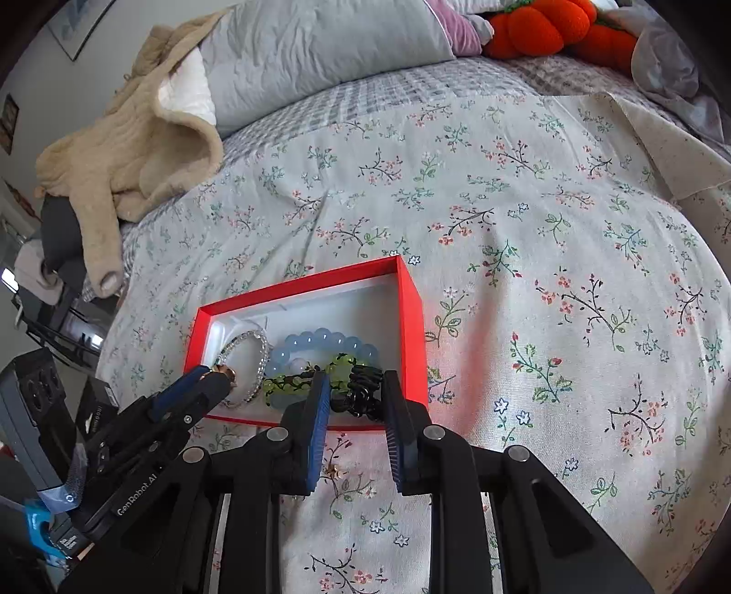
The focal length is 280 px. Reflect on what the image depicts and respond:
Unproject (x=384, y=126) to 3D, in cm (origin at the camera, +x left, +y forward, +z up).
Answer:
(-3.4, 30.1, 23.1)

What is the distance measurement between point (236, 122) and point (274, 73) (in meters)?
0.17

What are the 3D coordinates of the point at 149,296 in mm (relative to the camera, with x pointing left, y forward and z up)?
(369, 398, 21)

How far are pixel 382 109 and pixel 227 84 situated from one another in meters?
0.48

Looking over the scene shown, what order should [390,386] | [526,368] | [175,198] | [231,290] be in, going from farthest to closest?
1. [175,198]
2. [231,290]
3. [526,368]
4. [390,386]

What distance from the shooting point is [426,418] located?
3.42 inches

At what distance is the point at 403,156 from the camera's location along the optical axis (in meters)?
0.30

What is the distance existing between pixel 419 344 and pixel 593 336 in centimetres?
12.0

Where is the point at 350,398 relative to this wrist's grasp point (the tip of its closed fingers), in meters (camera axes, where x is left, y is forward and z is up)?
(0.004, -0.006, -0.004)

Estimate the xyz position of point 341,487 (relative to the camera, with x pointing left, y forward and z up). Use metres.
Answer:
(0.010, 0.154, -0.115)

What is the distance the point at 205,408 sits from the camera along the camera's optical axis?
0.455ft

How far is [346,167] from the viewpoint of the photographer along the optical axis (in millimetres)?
325

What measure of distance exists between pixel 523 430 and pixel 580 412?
0.04 meters

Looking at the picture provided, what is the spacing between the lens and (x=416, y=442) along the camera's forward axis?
75 mm

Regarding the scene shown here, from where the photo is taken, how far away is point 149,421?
15.1 cm

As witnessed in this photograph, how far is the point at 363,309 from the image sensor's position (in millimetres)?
166

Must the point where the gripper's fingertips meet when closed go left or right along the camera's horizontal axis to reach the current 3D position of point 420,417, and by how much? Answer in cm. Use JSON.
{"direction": "right", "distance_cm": 2.0}

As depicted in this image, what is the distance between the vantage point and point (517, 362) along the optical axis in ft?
0.49

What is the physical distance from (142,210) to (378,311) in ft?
2.76

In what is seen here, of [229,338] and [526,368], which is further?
[229,338]

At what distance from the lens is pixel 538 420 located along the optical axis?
0.13m

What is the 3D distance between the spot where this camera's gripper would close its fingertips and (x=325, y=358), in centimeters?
3.9

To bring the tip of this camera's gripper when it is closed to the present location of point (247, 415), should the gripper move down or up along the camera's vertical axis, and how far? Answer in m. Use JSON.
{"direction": "down", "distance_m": 0.036}

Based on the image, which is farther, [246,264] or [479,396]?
[246,264]

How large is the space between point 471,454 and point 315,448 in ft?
0.15

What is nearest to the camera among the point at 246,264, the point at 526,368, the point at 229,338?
the point at 526,368

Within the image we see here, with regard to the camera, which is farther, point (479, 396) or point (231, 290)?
point (231, 290)
